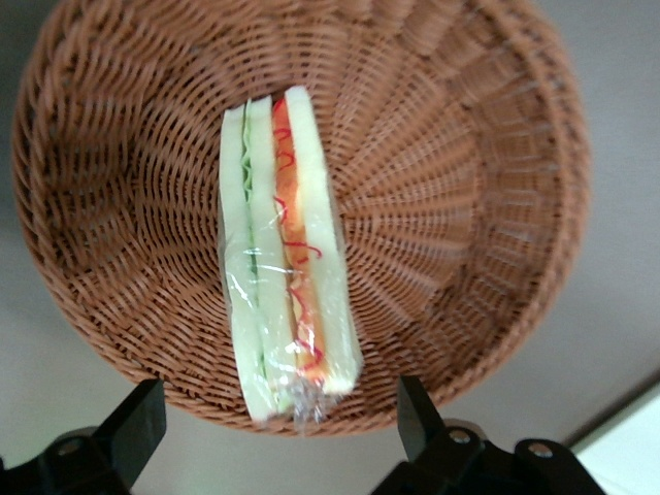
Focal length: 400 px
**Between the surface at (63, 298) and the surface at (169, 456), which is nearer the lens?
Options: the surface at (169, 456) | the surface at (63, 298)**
the surface at (63, 298)

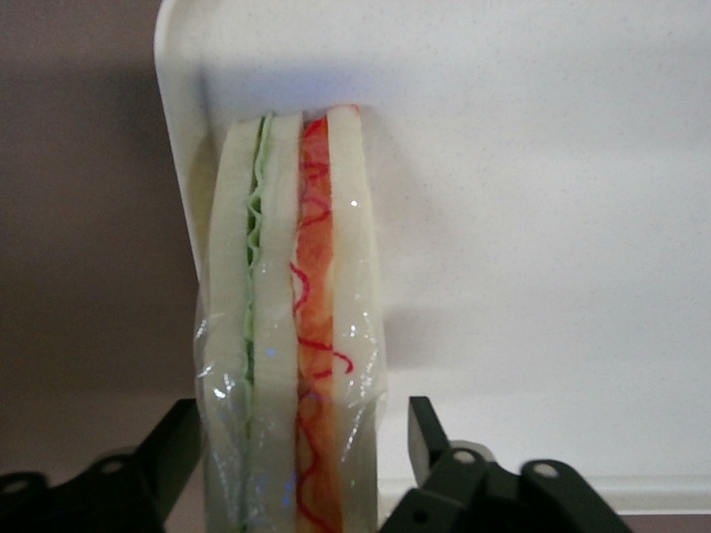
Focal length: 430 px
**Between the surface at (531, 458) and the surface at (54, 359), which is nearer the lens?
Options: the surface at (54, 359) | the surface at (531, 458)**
the surface at (54, 359)

